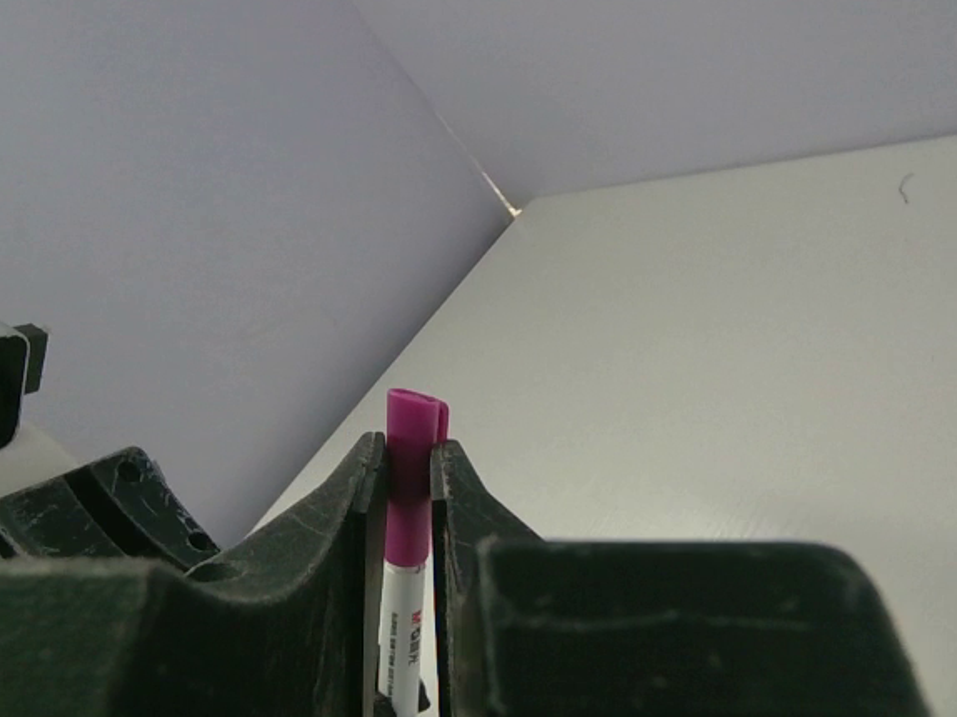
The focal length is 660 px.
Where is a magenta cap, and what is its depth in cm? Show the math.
Position in the image: (417, 417)
Edges: (415, 566), (417, 394)
Size in the image = sqrt((417 - 415)^2 + (566 - 394)^2) = 172 px
True size: about 4.1 cm
Depth = focal length * true size / size in the image = 660 * 4.1 / 172 = 15.7 cm
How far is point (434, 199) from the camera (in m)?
0.886
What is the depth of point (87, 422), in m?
0.698
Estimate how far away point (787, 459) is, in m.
0.386
